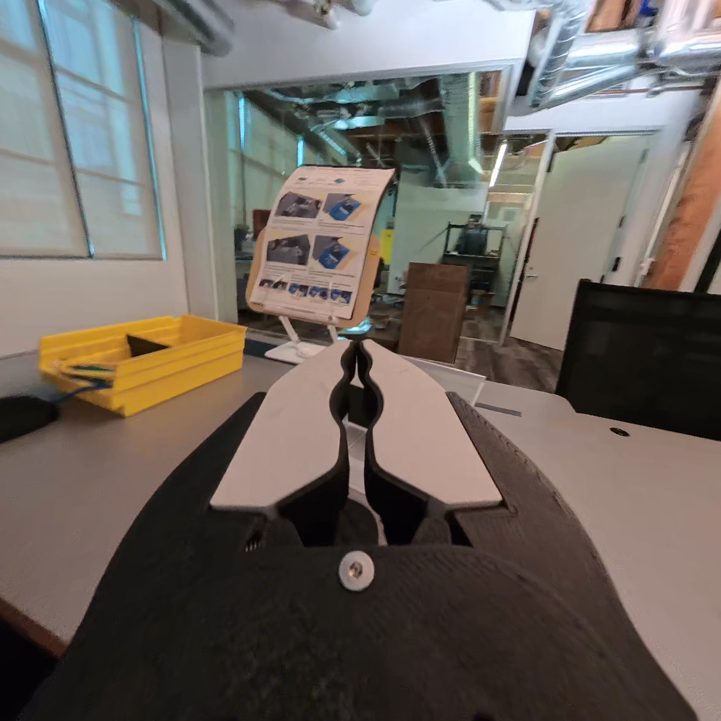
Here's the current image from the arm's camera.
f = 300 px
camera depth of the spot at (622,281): 3.40 m
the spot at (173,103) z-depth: 3.02 m
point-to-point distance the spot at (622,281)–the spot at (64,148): 5.48 m
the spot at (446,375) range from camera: 0.58 m
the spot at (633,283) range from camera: 3.39 m
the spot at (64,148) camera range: 2.44 m
